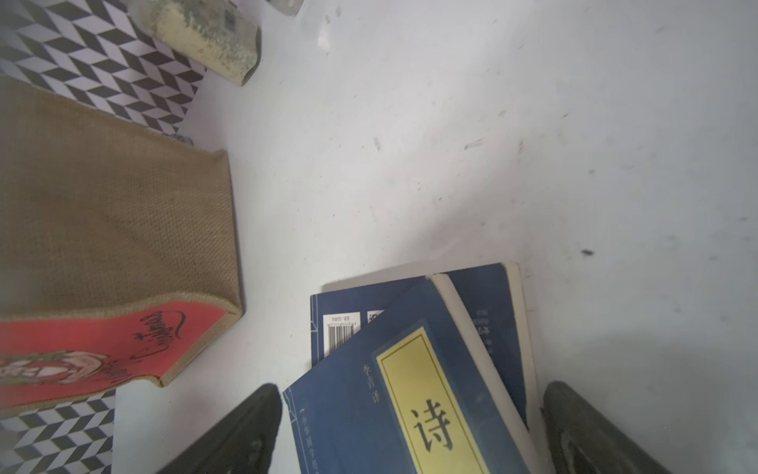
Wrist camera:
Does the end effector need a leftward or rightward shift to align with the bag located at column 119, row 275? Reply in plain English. Compared with the jaws, the bag is off to the left.
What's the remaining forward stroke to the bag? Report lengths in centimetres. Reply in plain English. For the fingertips to be even with the bag, the arm must advance 9.3 cm.
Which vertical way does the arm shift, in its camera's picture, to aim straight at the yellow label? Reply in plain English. To be aimed dead at the yellow label, I should move in my camera view down.
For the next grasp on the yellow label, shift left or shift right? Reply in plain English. In the photo, the yellow label is found to the right of the gripper.
